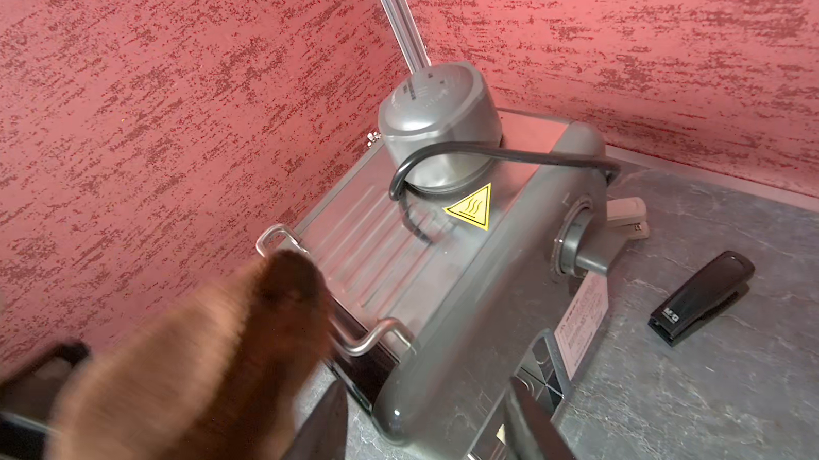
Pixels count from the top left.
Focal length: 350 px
Between the yellow warning sticker @ (468,209) and the black stapler, which lies closer to the gripper fingers? Tell me briefly. I'd say the yellow warning sticker.
